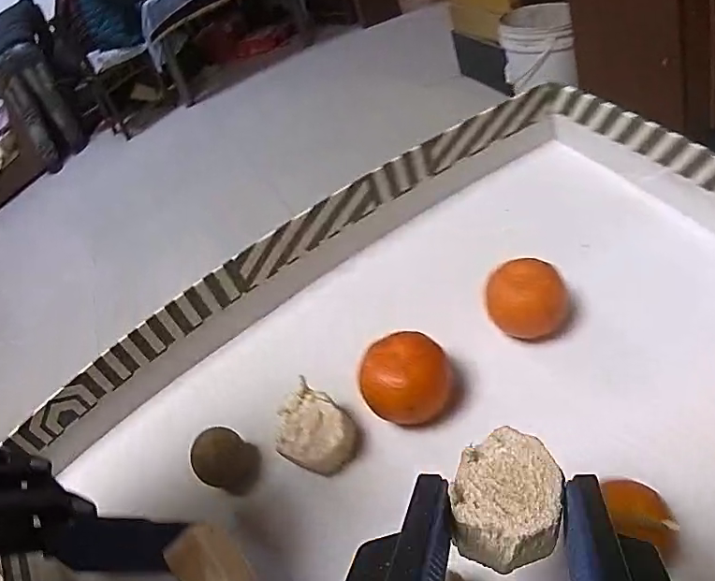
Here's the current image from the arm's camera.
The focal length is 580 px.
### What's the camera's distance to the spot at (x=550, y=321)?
Depth: 0.197 meters.

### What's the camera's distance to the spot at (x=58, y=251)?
Depth: 2.527 meters.

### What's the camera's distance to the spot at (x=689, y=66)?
Depth: 1.166 meters.

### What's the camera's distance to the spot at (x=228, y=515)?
Depth: 0.200 meters.

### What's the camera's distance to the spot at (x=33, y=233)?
Depth: 2.891 meters.

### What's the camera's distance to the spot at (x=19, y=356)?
Depth: 1.974 meters.

